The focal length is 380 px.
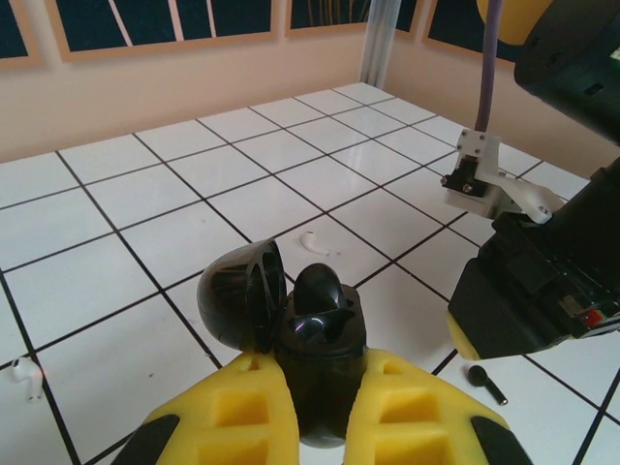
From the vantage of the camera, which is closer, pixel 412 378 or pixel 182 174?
pixel 412 378

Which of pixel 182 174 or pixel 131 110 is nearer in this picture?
pixel 182 174

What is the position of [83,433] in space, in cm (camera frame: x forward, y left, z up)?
(23.9, 14.2, -12.5)

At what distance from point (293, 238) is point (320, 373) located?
32.7 centimetres

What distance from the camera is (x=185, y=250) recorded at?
0.374m

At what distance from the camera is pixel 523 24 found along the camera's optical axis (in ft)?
2.025

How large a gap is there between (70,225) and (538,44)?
413 mm

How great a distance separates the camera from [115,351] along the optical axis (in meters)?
0.285

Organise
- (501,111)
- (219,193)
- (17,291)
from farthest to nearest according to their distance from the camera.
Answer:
(501,111) → (219,193) → (17,291)

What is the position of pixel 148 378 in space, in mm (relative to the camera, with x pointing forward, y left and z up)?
(271, 114, -102)

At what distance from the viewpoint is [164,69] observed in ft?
1.779

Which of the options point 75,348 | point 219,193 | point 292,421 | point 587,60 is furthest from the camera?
point 219,193

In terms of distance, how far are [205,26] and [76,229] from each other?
0.353 m

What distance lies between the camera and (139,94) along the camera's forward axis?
0.538 metres

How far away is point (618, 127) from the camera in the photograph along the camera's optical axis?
0.151 metres

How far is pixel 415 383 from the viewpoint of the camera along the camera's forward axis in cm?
7.2

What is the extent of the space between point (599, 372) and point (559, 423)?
2.85 inches

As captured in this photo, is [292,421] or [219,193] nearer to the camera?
[292,421]

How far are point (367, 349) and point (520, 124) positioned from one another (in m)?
0.721

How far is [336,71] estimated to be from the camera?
0.784 m

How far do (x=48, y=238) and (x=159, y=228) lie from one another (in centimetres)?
10.2

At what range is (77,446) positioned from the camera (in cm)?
23.3

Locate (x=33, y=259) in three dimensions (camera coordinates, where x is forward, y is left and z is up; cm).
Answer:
(34.7, 25.1, -2.2)
